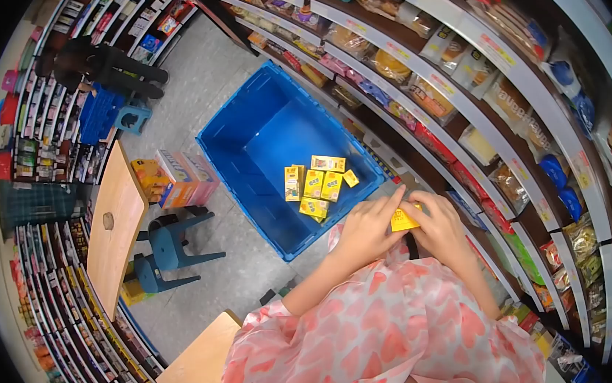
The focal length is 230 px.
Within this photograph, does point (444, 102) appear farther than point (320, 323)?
Yes

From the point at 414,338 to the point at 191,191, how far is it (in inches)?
63.45

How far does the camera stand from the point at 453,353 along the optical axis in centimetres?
14.7

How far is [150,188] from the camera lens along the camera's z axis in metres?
1.153

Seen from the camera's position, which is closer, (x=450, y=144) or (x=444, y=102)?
(x=444, y=102)

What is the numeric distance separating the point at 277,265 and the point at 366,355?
1549 mm

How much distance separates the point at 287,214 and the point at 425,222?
0.696m

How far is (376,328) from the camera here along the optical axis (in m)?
0.193

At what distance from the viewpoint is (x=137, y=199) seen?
0.960 metres

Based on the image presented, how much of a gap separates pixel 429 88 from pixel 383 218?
0.463 meters

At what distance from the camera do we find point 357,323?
0.694 ft

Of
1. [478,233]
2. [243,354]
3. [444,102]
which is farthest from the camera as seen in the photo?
[478,233]

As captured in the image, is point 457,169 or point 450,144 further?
point 457,169

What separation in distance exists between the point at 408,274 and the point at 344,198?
0.575 metres

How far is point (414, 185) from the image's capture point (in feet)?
4.107

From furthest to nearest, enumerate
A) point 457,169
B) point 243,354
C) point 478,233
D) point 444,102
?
1. point 478,233
2. point 457,169
3. point 444,102
4. point 243,354

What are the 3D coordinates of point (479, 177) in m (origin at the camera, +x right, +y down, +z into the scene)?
(0.543, -0.049, 0.554)

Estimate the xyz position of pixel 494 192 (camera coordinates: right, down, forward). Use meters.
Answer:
(0.596, -0.002, 0.530)

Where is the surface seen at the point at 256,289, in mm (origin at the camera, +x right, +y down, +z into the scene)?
(-411, 781, 1667)

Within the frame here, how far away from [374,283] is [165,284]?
6.388ft

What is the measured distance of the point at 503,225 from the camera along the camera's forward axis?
2.090 feet

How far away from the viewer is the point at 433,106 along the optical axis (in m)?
0.543

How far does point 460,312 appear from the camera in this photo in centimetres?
19.0
